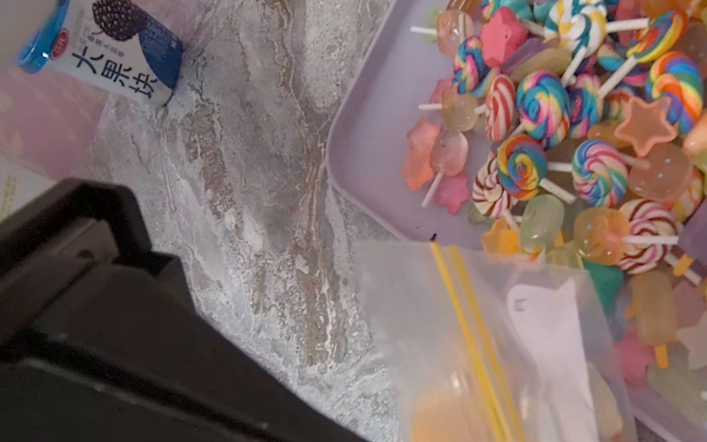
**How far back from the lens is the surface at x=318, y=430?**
Its depth is about 9.3 centimeters.

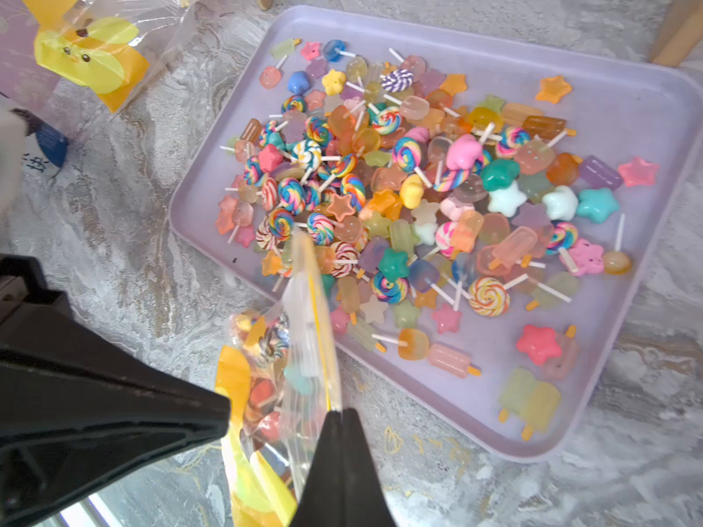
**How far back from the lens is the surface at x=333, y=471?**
Its depth is about 7.0 centimeters.

